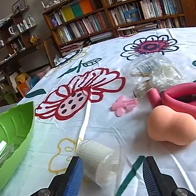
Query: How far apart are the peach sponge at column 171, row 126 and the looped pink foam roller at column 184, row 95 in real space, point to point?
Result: About 2.1 inches
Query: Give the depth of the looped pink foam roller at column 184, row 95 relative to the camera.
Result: About 7.2 inches
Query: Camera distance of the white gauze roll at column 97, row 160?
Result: About 5.8 inches
